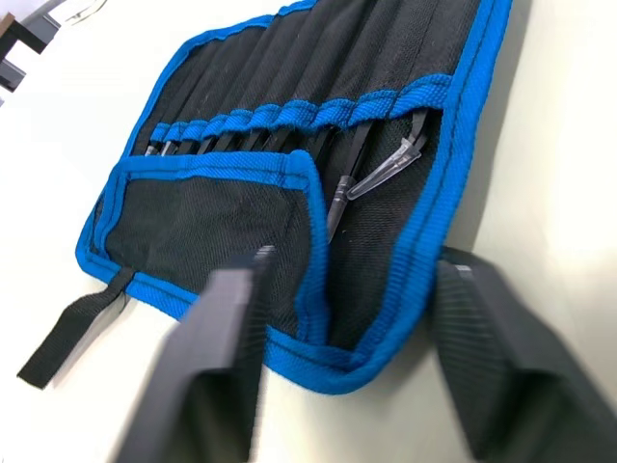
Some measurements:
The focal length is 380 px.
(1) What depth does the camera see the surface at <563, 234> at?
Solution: about 91 mm
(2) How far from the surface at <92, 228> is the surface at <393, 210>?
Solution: about 186 mm
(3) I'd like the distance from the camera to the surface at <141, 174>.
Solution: about 207 mm
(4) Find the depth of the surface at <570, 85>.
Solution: about 105 mm
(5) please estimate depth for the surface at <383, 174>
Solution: about 111 mm
